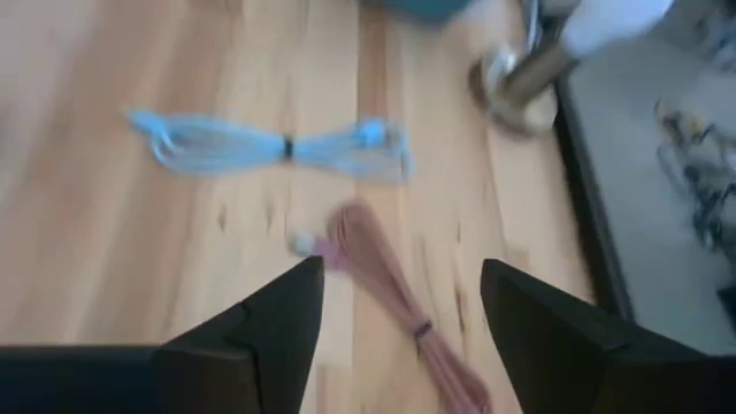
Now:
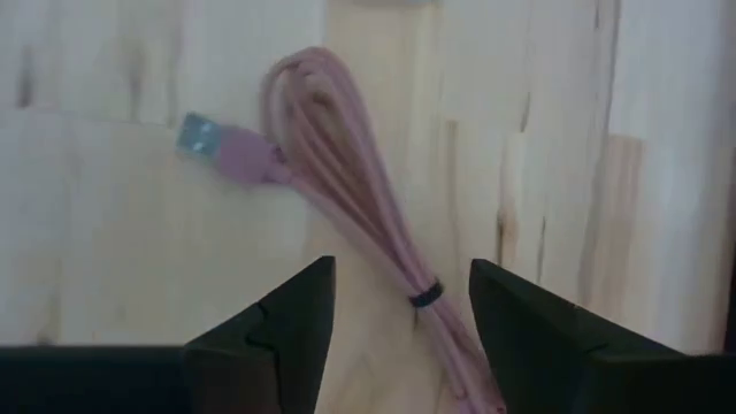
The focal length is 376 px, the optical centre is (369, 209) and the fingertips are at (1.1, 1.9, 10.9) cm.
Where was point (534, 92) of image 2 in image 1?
[461, 222]
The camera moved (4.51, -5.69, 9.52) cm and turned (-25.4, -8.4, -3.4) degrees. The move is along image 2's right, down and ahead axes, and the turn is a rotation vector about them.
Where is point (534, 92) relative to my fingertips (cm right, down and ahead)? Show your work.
Same point in image 1: (461, 222)
Lens distortion: small
Corrected for the turn = (461, 222) rotated by (25.4, 8.4, 3.4) degrees = (538, 50)
Parallax in y = 50 - 92 = -42 px
Pixels from centre = 50 - 209 = -159 px
Depth = (focal length · move down - pixels from centre · move ahead) / parallax = (376 · (-5.69) - (-159) · 9.52) / (-42) = (-2139.44 - (-1513.68)) / (-42) = -625.76 / (-42) = 14.9 cm
Right of the camera = (x - centre x) · depth / focal length = (534 - 369) · 14.9 / 376 = 6.5 cm
Down from the camera = (y - centre y) · depth / focal length = (92 - 209) · 14.9 / 376 = -4.6 cm
Offset = (right, down, depth) - fingertips = (6.5, -4.6, 14.9) - (1.1, 1.9, 10.9) = (5.4, -6.5, 4.0) cm
Between the fingers? no
